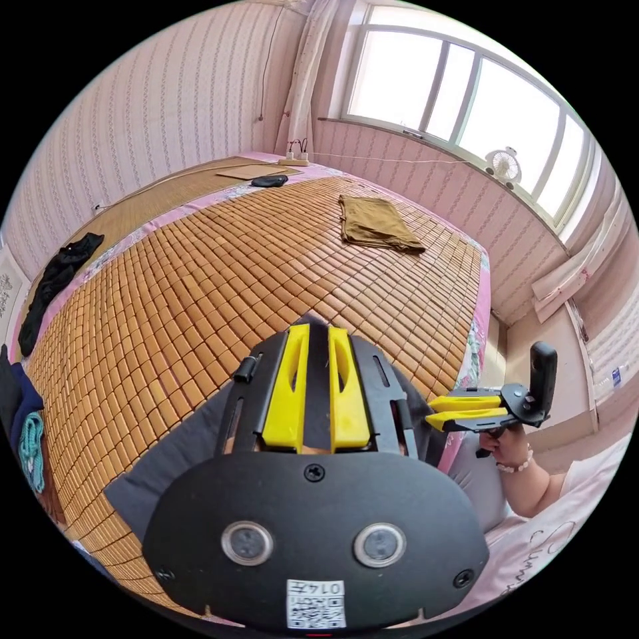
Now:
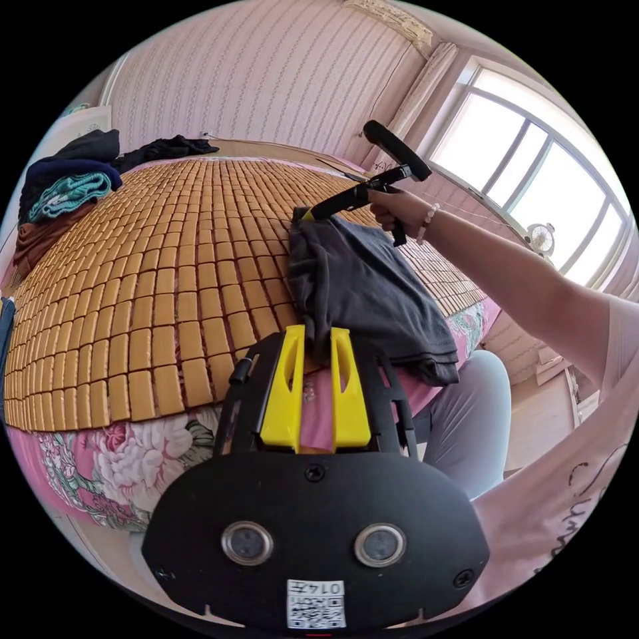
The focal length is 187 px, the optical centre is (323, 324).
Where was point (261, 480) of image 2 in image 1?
on the gripper
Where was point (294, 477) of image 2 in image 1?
on the gripper
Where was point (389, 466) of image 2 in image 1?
on the gripper
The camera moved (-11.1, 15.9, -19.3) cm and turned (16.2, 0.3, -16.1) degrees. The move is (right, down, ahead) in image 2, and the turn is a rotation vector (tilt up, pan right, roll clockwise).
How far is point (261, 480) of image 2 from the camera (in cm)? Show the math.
Same point in image 1: it moves with the camera, so can't triangulate
Estimated depth ≈ 4.2 cm
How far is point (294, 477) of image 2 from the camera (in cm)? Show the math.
Same point in image 1: it moves with the camera, so can't triangulate
Estimated depth ≈ 4.3 cm
